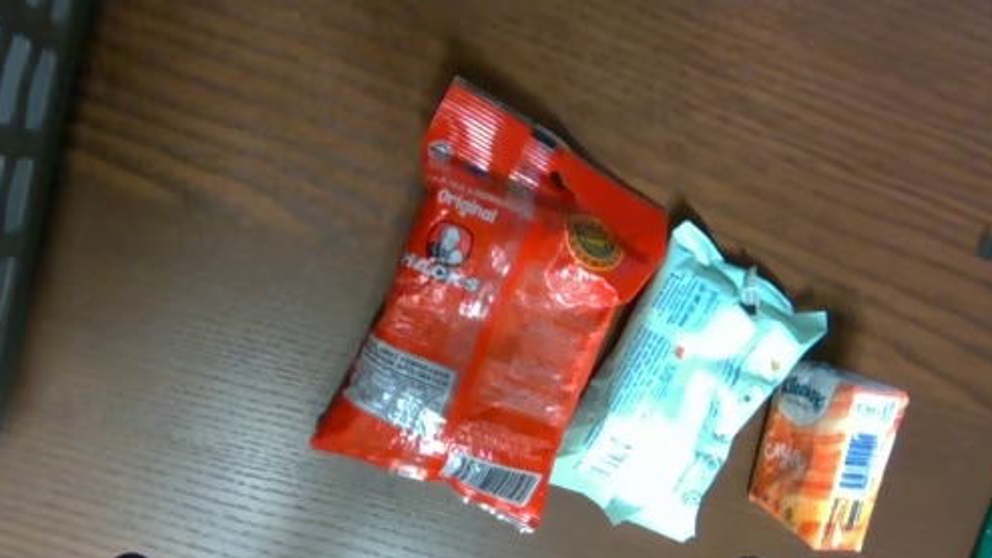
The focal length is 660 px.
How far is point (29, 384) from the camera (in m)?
0.288
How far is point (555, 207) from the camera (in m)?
0.265
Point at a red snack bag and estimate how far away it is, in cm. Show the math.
Position in the image: (537, 239)
Edge pixels: (435, 479), (563, 145)
Apparent span = √((563 − 435)² + (479 − 145)²) = 358 px
True span ≈ 15.0 cm
Depth = focal length × true span ÷ apparent span = 660 × 15.0 ÷ 358 = 27.7 cm
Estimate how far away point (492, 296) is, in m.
0.263
